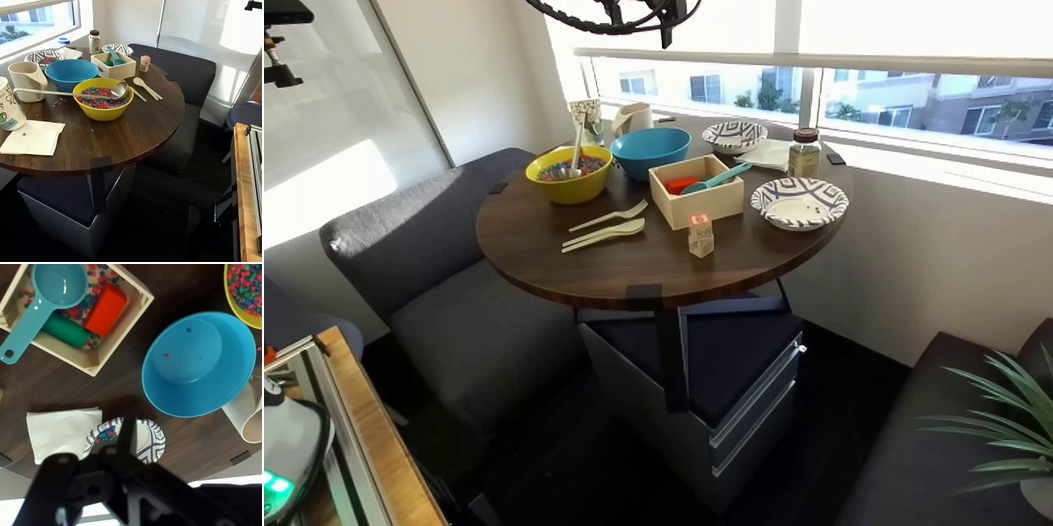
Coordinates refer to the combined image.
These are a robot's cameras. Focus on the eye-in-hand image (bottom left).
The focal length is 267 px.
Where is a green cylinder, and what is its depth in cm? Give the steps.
Pixel: (67, 329)
Edge pixels: (61, 340), (71, 320)
Apparent size = sqrt((71 - 61)^2 + (340 - 320)^2) = 22 px
True size: about 2.9 cm
Distance from the camera = focal length * true size / apparent size = 267 * 2.9 / 22 = 35.2 cm
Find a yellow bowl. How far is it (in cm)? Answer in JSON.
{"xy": [261, 323], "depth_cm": 37.8}
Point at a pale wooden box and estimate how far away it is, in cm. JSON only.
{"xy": [116, 339], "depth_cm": 34.6}
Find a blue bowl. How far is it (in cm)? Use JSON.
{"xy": [199, 362], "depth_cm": 45.6}
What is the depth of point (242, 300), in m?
0.368
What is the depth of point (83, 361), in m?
0.361
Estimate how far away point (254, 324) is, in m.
0.371
